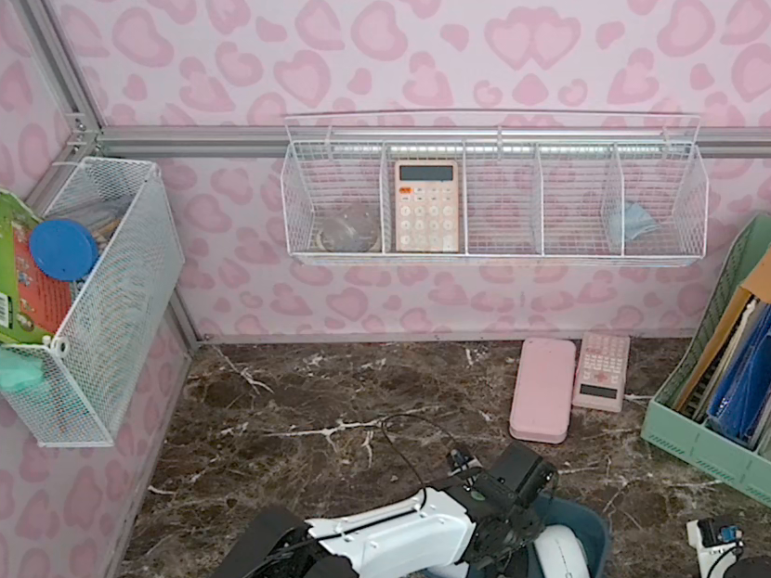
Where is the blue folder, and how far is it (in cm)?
(744, 390), 99.9 cm
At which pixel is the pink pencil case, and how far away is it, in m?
(544, 385), 1.141 m
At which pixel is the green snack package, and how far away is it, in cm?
(8, 298), 70.8 cm
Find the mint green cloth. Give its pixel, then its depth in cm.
(19, 370), 64.3 cm
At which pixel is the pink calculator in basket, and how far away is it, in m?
(426, 194), 0.960 m
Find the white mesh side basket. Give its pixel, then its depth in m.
(125, 205), 0.844 m
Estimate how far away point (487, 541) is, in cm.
69.4
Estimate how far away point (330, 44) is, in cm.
89.3
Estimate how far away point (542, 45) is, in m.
0.898
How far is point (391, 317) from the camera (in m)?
1.239
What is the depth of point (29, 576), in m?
0.855
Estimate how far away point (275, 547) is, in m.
0.509
